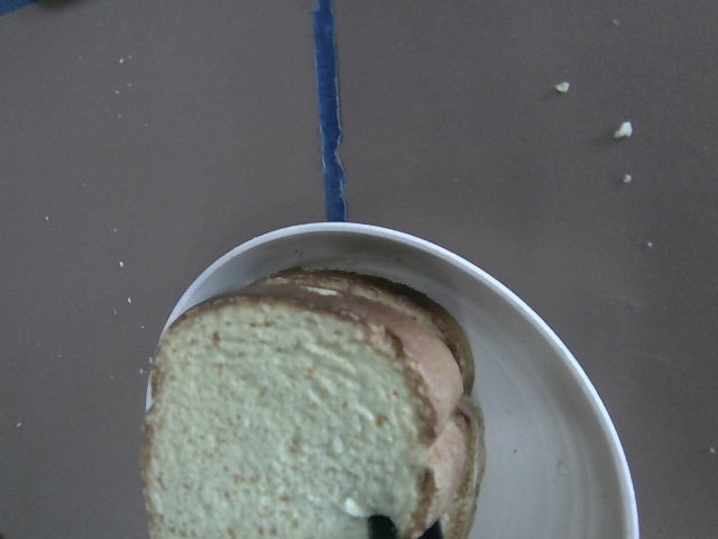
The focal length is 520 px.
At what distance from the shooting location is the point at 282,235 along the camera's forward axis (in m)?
0.194

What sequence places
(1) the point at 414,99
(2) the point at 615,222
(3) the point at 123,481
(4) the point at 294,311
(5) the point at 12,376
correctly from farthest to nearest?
(5) the point at 12,376 → (3) the point at 123,481 → (1) the point at 414,99 → (2) the point at 615,222 → (4) the point at 294,311

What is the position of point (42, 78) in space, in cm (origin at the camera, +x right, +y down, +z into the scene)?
(-17.2, -10.2, 27.9)

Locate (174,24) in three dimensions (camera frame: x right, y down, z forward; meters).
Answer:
(-0.085, -0.111, 0.237)

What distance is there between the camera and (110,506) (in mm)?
302

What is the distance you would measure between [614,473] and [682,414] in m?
0.031

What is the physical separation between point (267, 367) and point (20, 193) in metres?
0.236

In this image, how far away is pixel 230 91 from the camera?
0.228 meters

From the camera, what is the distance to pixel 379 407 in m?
0.140

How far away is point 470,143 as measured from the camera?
18.7 centimetres

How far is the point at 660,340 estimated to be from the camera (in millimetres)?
169

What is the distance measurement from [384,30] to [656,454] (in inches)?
7.02

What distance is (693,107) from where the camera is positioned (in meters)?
0.157

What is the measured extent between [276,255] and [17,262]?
20.3 cm

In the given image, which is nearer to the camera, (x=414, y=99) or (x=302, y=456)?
(x=302, y=456)

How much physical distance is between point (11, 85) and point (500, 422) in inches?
12.24

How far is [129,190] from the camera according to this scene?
0.860 ft

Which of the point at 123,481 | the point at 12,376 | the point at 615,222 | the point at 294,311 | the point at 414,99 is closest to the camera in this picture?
the point at 294,311

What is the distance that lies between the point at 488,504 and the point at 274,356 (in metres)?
0.112

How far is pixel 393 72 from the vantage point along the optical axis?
19.6 cm

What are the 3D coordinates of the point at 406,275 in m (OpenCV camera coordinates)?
(0.018, 0.003, 0.200)

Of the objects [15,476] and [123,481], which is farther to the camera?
[15,476]

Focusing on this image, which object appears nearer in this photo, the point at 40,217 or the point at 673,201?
the point at 673,201
